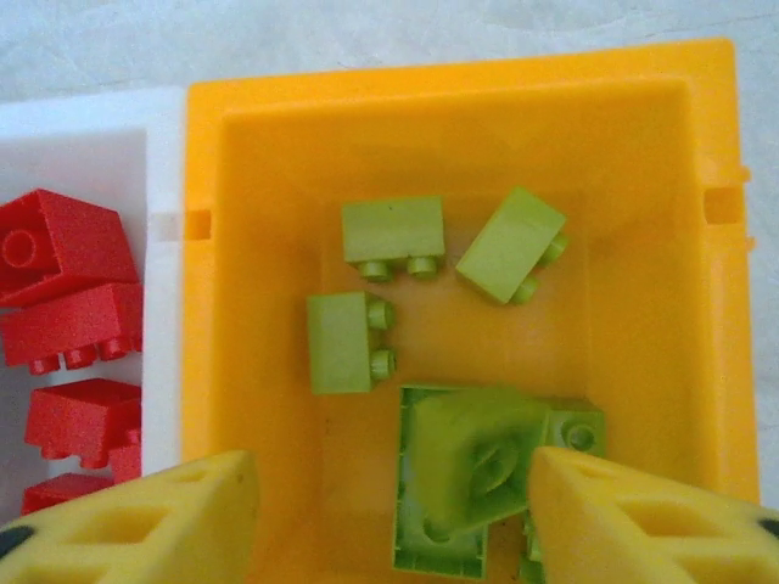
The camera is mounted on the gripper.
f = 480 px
[INFO] offset to the orange bin seen at x=718, y=243, gripper frame: right: 6.5 centimetres, up: 4.0 centimetres, forward: 2.1 centimetres
[INFO] the tilted green brick seen at x=481, y=456 forward distance from tips along the approach axis: 3.8 centimetres
[INFO] side shift to align with the tilted green brick seen at x=481, y=456: right: 2.7 centimetres
